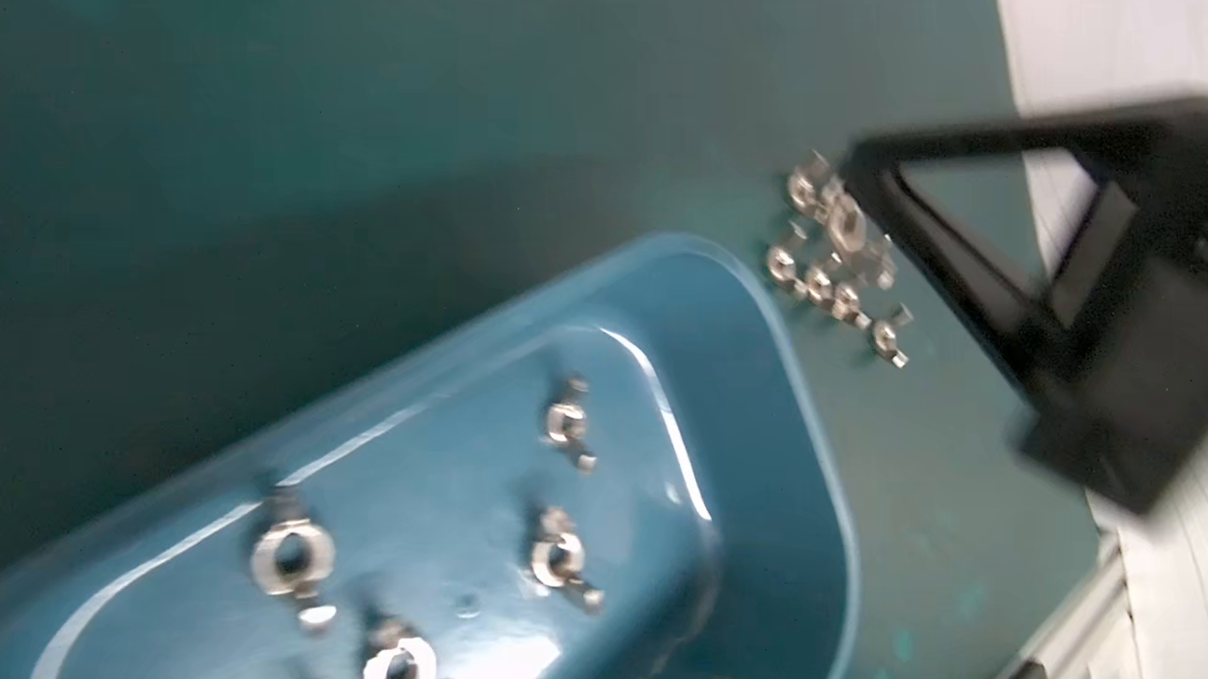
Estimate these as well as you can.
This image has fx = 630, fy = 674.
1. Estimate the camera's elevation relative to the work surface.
The camera is at 204 millimetres.
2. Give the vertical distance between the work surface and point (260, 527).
Its height is 0 millimetres.
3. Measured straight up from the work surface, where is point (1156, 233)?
It's 169 millimetres up.
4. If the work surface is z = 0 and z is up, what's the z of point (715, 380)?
Its height is 18 millimetres.
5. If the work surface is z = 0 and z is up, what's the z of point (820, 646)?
Its height is 47 millimetres.
